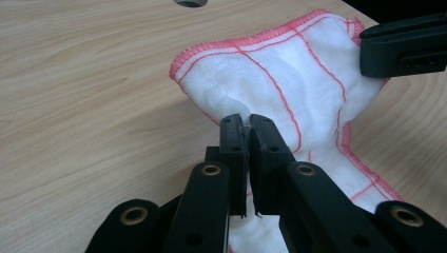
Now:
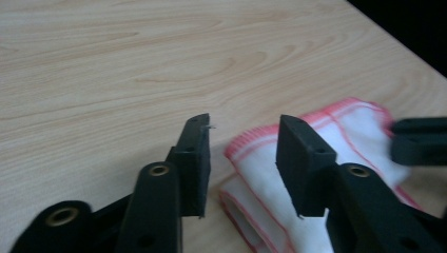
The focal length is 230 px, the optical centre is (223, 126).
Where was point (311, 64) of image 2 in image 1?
hidden
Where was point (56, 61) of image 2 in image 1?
[50, 126]
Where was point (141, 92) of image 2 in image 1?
[136, 145]
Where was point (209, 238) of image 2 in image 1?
out of view
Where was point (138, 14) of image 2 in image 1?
[125, 56]
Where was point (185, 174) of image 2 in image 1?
on the gripper
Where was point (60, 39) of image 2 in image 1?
[51, 100]
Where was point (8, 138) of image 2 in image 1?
[11, 220]
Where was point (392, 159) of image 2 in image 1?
moved
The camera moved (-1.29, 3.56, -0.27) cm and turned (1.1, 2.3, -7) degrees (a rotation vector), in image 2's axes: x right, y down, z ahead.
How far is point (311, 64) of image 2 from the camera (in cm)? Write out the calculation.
Same point in image 1: hidden, so can't triangulate
Depth ≈ 26.3 cm
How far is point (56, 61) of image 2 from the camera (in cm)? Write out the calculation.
Same point in image 1: (50, 126)
Lens distortion: small
With the camera's turn undone = (50, 126) rotated by (-1.1, -2.3, 7) degrees = (36, 108)
Parallax in y = 108 − 61 = 47 px
Pixels from centre = 108 − 126 = -18 px
Depth = (focal length × move down − pixels from centre × move ahead) ÷ parallax = (230 × 3.56 − (-18) × (-0.27)) ÷ 47 = (818.8 − 4.86) ÷ 47 = 813.94 ÷ 47 = 17.3 cm
